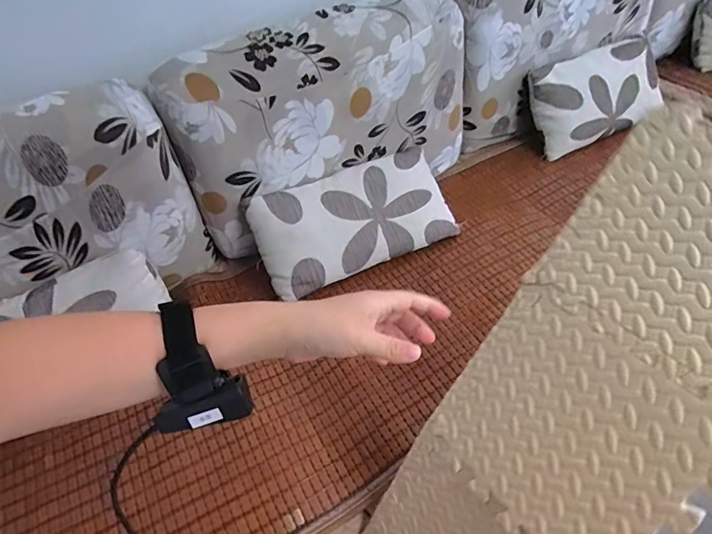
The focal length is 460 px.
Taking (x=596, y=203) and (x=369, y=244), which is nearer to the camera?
(x=596, y=203)

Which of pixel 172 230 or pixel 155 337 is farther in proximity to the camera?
pixel 172 230

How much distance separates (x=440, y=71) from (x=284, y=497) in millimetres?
1004

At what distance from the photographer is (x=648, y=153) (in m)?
0.63

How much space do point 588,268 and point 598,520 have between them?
12.53 inches

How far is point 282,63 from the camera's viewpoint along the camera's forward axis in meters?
0.96

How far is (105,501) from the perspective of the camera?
2.732 ft

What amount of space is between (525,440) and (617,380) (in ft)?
0.48

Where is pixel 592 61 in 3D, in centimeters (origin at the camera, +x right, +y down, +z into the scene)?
(70.2, -60.9, 137.9)

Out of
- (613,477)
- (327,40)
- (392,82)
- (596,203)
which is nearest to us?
(613,477)

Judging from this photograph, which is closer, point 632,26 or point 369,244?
point 369,244

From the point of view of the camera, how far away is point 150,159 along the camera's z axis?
914 mm

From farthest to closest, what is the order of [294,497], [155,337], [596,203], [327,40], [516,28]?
[516,28] > [327,40] > [294,497] > [596,203] > [155,337]

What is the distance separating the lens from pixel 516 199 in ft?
4.27

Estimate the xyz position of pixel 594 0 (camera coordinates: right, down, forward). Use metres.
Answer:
(0.679, -0.760, 1.324)

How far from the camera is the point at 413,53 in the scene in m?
1.08

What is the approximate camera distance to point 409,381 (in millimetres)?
946

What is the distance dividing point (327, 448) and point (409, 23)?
3.091 feet

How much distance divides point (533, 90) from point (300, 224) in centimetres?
79.0

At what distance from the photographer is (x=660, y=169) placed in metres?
0.61

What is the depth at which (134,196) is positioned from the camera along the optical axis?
3.028 ft

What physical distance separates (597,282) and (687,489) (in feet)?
0.84

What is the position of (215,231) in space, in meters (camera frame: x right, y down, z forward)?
(-0.325, -0.082, 1.077)
